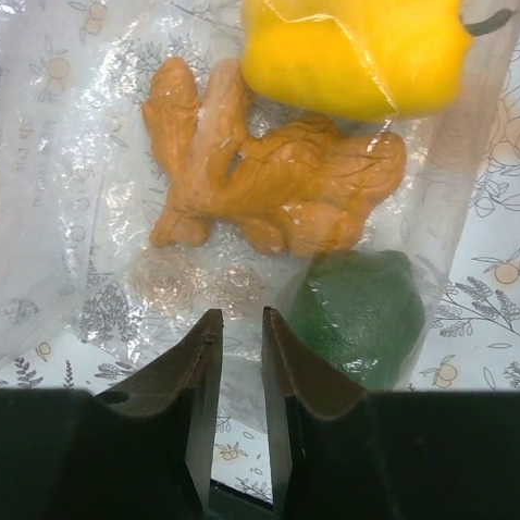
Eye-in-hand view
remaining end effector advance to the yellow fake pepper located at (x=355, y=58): 0.068 metres
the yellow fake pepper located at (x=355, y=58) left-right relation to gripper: right
